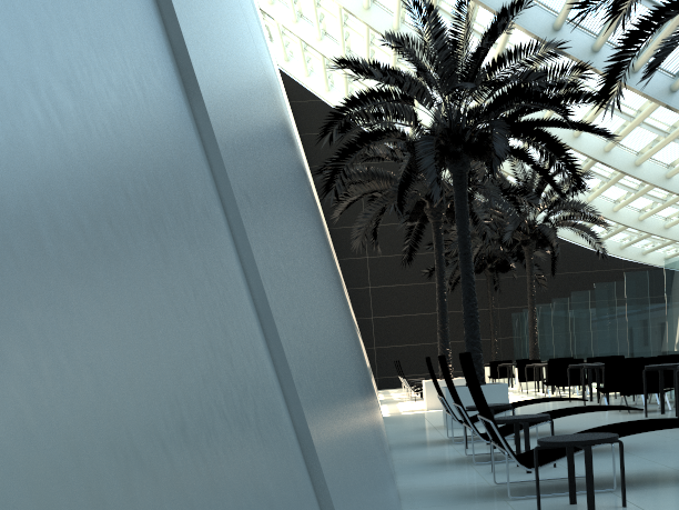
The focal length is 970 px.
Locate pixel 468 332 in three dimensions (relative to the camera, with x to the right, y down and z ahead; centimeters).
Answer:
(208, 122, 1568)

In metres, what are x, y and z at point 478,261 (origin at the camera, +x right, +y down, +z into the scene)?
(5.22, 0.23, 36.91)

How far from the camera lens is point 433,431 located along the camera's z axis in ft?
48.4

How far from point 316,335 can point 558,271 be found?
3890 cm

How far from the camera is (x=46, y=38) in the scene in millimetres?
678

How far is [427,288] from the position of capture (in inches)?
1593

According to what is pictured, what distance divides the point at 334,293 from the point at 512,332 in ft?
111

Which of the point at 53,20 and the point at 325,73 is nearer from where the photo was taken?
the point at 53,20

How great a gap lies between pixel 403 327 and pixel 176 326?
1564 inches

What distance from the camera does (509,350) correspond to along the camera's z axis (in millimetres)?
40077

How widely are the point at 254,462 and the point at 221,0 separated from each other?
2603 millimetres

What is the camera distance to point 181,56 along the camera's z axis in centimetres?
146

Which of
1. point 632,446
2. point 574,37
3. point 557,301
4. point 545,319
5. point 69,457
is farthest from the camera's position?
point 545,319

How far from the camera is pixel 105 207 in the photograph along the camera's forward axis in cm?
67

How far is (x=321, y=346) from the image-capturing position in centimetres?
260

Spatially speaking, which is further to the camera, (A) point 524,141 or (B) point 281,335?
(A) point 524,141

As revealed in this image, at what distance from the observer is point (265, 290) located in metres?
1.44

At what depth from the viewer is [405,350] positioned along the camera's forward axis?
40.2 metres

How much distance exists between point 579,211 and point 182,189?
27901 millimetres

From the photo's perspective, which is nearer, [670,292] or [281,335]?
[281,335]

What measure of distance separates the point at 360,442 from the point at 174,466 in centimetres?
260

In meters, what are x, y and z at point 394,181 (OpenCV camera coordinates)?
(1.12, -1.42, 20.22)

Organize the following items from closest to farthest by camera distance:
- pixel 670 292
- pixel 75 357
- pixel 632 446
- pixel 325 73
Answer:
pixel 75 357, pixel 632 446, pixel 670 292, pixel 325 73
